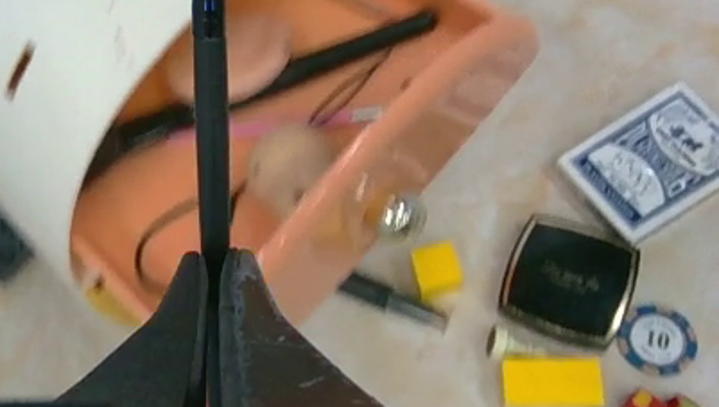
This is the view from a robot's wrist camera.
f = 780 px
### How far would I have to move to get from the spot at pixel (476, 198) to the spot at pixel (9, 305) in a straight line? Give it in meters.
about 0.332 meters

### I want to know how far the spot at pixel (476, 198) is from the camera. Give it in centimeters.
about 51.7 centimeters

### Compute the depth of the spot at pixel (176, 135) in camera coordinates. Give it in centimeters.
about 34.9 centimeters

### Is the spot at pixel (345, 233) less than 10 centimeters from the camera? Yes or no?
no

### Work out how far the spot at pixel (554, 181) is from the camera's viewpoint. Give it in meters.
about 0.515 meters

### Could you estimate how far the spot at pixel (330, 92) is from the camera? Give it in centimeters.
about 34.7 centimeters

